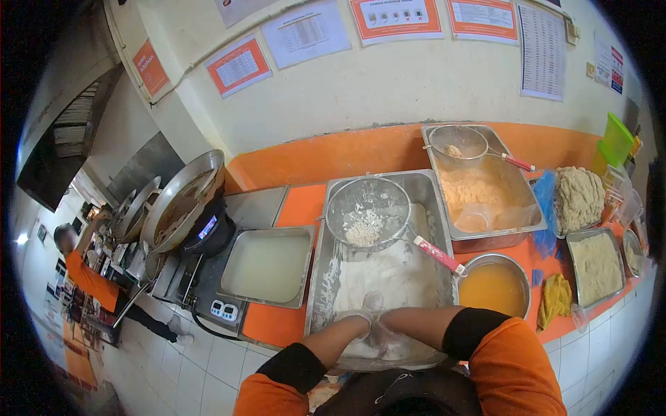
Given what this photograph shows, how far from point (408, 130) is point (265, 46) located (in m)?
0.698

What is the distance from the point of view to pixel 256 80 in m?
0.739

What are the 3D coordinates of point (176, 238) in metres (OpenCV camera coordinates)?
(-0.529, 0.095, 0.545)

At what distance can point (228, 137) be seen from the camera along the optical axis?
994mm

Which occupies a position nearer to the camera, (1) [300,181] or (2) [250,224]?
(2) [250,224]

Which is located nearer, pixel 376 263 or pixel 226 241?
pixel 376 263

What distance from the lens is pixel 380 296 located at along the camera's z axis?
20.49 inches

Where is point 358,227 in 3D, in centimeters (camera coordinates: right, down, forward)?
(6.2, 5.5, 62.2)

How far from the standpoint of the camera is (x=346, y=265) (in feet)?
2.093

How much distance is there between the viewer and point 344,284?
601mm

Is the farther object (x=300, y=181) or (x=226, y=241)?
(x=300, y=181)

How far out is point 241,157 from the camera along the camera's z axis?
3.573 feet

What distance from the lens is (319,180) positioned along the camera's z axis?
1131 millimetres

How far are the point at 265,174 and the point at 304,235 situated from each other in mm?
668

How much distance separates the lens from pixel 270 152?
41.37 inches

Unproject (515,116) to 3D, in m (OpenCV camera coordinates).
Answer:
(0.805, -0.418, 0.634)

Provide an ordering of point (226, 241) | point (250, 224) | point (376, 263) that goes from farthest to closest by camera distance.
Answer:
point (250, 224) → point (226, 241) → point (376, 263)

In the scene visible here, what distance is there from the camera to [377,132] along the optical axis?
2.885 feet

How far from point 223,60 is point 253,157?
0.562m

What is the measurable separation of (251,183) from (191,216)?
2.267 ft

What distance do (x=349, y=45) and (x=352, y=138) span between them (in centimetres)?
42.7

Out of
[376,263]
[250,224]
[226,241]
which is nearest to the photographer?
[376,263]

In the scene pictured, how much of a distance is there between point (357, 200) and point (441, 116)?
20.95 inches
